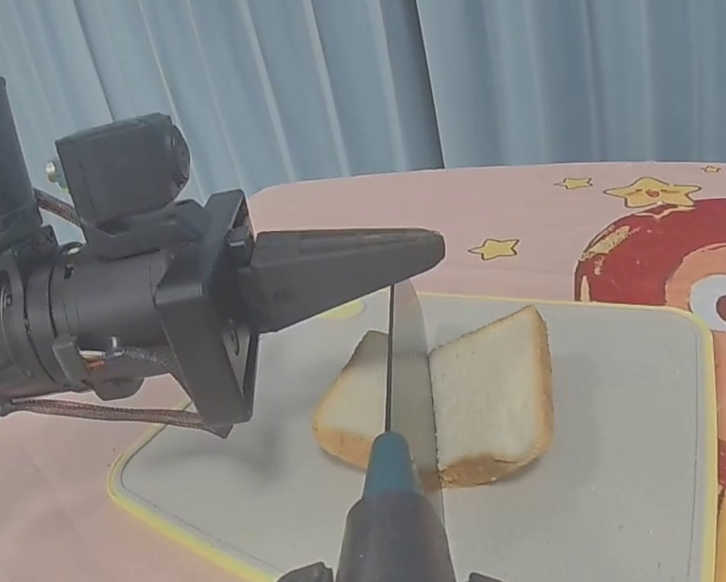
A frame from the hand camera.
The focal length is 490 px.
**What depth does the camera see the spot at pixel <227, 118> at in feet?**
About 4.6 feet.

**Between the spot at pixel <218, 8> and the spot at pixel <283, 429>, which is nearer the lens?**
The spot at pixel <283, 429>.

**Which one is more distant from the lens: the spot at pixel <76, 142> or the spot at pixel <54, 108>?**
The spot at pixel <54, 108>.

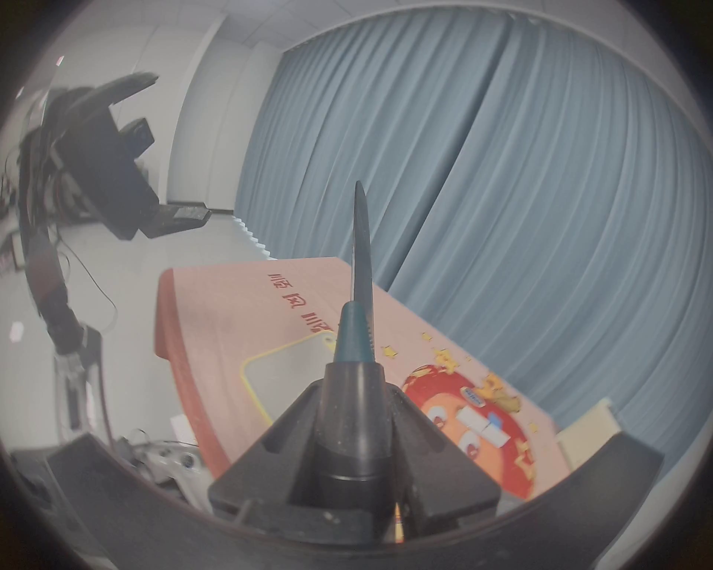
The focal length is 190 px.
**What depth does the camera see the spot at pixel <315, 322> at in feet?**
About 1.3 feet.

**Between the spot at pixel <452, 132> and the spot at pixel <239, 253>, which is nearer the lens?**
The spot at pixel <452, 132>.

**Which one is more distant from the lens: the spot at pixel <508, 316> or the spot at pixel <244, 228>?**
The spot at pixel <244, 228>.

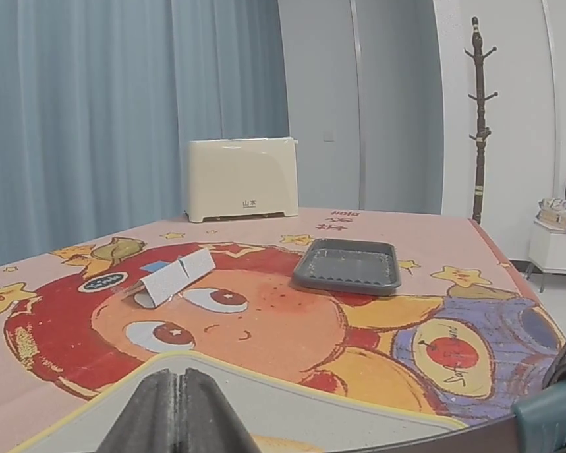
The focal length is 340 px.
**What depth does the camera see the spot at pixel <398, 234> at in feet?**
About 1.9 feet.

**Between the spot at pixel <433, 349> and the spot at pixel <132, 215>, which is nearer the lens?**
The spot at pixel <433, 349>.

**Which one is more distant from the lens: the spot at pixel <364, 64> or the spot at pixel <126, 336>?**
The spot at pixel <364, 64>.

